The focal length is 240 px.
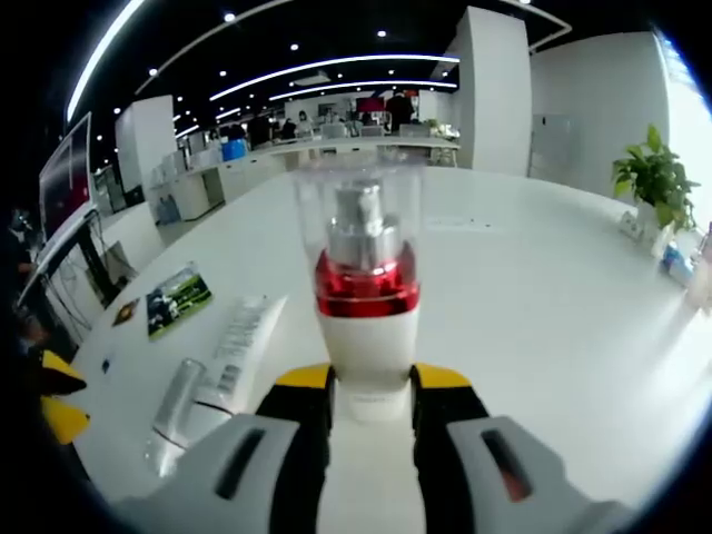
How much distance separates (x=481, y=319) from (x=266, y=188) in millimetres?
766

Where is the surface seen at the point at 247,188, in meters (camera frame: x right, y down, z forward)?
(-1.449, -0.871, 2.420)

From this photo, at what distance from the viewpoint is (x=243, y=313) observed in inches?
9.31

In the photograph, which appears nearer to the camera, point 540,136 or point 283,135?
point 540,136

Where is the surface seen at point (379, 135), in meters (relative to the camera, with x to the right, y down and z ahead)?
(0.170, -1.959, 3.243)

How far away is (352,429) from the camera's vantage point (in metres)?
0.14

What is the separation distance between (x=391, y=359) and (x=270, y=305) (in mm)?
194

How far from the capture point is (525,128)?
179.8cm

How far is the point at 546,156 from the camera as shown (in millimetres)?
2122

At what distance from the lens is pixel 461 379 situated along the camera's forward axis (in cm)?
8.4

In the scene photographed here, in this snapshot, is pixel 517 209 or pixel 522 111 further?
pixel 522 111

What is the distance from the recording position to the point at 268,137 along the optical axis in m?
4.18

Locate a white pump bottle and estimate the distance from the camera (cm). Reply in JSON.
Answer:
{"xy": [367, 317], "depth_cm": 7.9}

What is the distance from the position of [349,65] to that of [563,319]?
19.764ft

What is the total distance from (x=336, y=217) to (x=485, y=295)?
0.23m

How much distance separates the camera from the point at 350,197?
65 millimetres

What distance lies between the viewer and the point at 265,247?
36.9 cm

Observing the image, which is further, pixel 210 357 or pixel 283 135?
pixel 283 135
